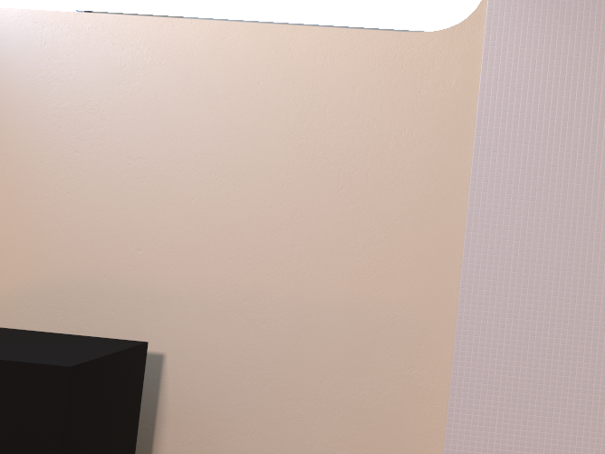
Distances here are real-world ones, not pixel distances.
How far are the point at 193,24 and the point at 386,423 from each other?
62.6 inches

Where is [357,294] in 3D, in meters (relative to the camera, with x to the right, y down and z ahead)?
(0.19, 0.24, 2.83)

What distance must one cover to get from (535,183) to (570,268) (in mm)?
315

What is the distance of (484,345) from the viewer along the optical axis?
2.80m

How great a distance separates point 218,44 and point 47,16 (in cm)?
66

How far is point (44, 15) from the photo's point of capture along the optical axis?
9.73 ft

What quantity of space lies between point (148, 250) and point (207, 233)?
22cm

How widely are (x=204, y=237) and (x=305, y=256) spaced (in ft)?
1.21

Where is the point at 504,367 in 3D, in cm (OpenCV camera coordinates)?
(69, 48, 280)

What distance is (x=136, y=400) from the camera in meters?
2.43

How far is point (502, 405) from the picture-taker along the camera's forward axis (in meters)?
2.79

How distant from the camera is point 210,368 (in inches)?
111

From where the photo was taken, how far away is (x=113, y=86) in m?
2.92

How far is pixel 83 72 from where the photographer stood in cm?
293

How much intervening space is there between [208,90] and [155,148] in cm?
29

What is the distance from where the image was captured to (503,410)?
9.15 feet

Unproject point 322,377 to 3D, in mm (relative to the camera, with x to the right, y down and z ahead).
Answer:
(71, 527, 2811)

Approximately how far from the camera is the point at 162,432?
9.24 feet
